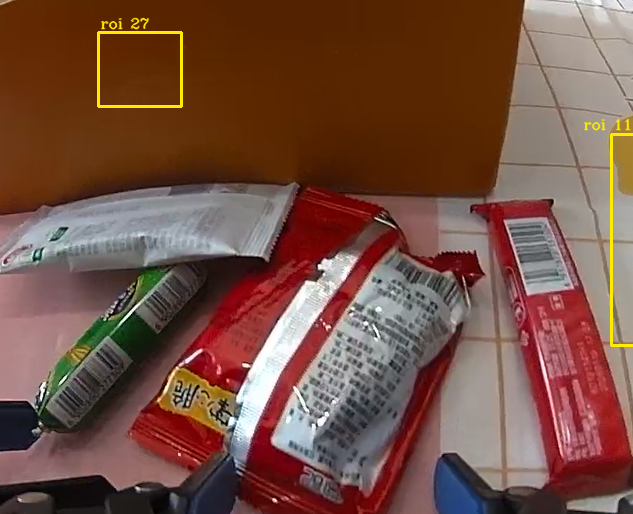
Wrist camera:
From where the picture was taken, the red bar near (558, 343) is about 15.9 cm away.
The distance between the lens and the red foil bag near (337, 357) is 15.5 cm.
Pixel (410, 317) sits 16.2 cm from the camera.
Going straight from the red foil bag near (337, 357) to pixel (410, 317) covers 2.6 cm.
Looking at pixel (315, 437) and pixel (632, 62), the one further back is pixel (632, 62).
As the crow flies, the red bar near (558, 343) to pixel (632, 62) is 24.0 cm.
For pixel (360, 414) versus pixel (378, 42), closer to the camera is pixel (360, 414).
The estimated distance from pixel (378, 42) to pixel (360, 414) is 12.0 cm.
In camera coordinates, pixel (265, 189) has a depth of 22.2 cm.
